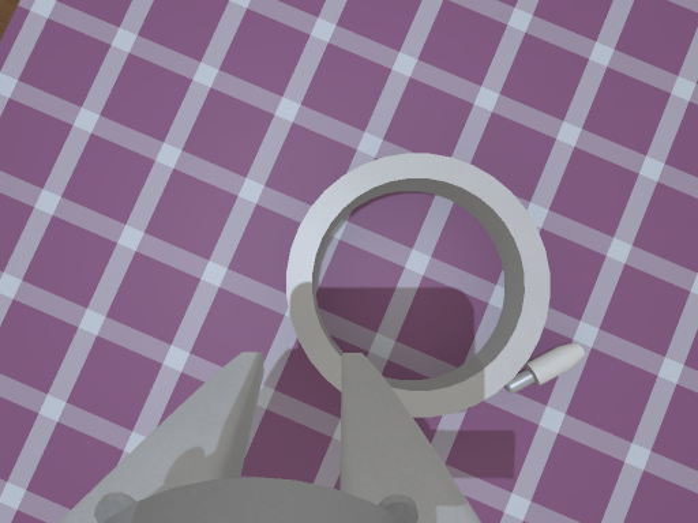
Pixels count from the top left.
| the plug vertical misalignment, end effector frame (centimetres) | 3.7 down |
| the roll of tape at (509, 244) up/down offset (gripper frame) (centimetres) | 0.8 up |
| in-hand camera vertical offset from the tool axis to point (0, 48) (centimetres) | 7.6 up |
| fingertip distance (point (134, 3)) (centimetres) | 17.5 |
| forward distance from the fingertips along the tool axis to the plug (centimetres) | 5.8 |
